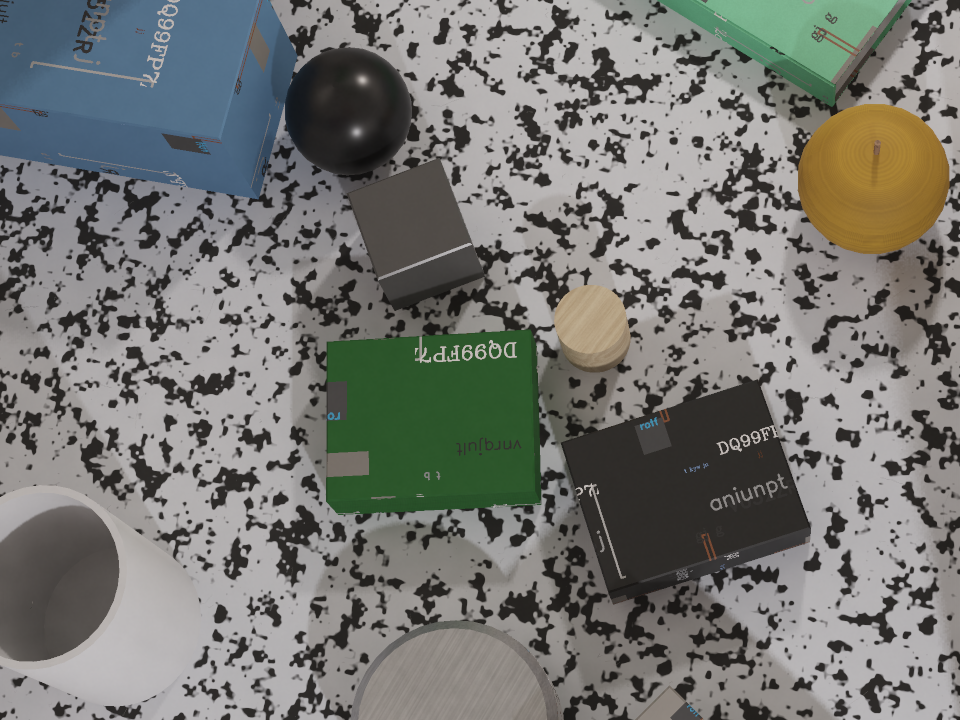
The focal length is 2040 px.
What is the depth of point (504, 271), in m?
0.91
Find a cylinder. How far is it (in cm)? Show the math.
Pixel: (592, 328)
Edges: (579, 287), (606, 369)
Apparent size = sqrt((606 - 579)^2 + (369 - 287)^2) = 86 px
Actual size: about 3.8 cm
Distance = focal length * actual size / apparent size = 2040 * 3.8 / 86 = 90.1 cm
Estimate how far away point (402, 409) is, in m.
0.87
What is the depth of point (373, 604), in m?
0.87
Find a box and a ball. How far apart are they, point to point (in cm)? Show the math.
Box: at (433, 423), depth: about 86.4 cm
Ball: at (348, 111), depth: about 88.2 cm
Difference in the image plane: about 14.0 cm
Depth difference = 88.2 - 86.4 = 1.8 cm
Straight-line distance = sqrt(difference in the image plane^2 + depth difference^2) = sqrt(14.0^2 + 1.8^2) = 14.1 cm
